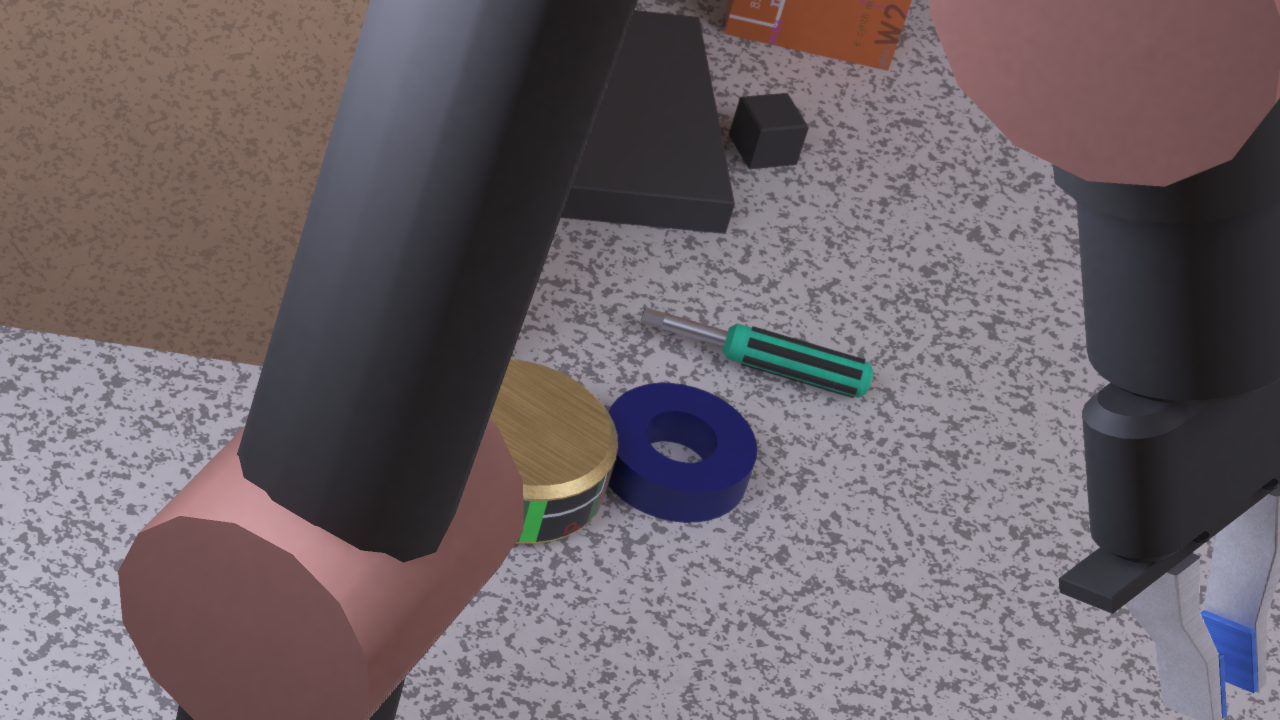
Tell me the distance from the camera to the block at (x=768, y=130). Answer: 1.82 metres.
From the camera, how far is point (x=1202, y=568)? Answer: 1.70 metres.
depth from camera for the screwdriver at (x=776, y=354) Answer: 1.72 metres.
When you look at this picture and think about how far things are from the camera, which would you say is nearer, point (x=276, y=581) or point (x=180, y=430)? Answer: Point (x=276, y=581).
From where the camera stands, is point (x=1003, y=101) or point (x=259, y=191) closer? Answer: Point (x=1003, y=101).
